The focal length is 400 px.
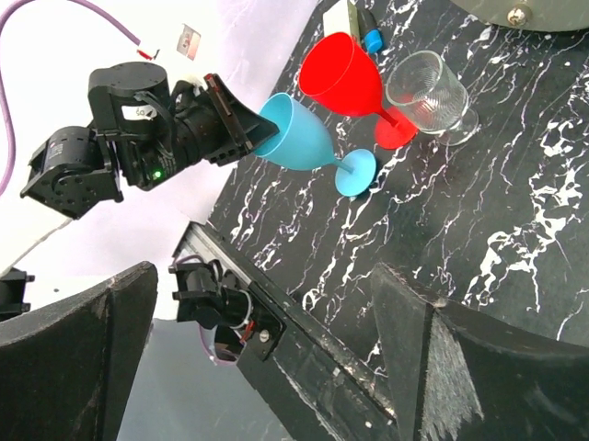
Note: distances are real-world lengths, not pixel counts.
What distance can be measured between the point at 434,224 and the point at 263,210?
1.110 ft

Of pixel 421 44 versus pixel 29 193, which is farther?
pixel 421 44

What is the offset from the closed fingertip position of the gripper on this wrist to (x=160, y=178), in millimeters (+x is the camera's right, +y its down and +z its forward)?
(-125, -62, 257)

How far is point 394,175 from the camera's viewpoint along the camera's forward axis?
0.559 m

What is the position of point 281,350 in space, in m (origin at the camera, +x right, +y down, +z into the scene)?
(-0.020, 0.198, 0.603)

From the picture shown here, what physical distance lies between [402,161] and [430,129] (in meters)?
0.089

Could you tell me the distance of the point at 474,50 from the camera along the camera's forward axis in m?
0.533

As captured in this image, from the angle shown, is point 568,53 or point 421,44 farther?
point 421,44

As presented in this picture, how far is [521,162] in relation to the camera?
444 mm

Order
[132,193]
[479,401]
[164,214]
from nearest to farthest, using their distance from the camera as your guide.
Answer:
1. [479,401]
2. [132,193]
3. [164,214]

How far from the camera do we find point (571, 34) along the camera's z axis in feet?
1.477

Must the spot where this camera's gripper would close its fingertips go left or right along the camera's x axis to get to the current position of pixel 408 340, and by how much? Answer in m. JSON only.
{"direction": "right", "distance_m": 0.043}

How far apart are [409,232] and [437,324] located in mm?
437

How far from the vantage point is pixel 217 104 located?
440 millimetres

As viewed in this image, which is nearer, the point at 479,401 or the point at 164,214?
the point at 479,401

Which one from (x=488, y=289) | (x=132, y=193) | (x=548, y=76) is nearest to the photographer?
(x=488, y=289)

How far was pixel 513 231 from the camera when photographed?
426mm

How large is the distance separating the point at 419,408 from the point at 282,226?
592 millimetres

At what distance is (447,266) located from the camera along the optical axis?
463mm

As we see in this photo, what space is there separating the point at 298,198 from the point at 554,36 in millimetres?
406

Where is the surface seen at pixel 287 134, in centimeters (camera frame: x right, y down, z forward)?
(-0.8, -9.9, 45.9)

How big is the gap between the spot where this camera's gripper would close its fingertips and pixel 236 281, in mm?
587

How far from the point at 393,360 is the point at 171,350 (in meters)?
0.778

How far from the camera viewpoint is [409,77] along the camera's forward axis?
18.59 inches

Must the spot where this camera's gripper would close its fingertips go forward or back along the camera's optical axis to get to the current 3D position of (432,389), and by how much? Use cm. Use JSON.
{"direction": "back", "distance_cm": 5.6}

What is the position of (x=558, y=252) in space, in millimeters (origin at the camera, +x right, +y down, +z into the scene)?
(256, 31, 391)

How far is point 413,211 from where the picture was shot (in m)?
0.519
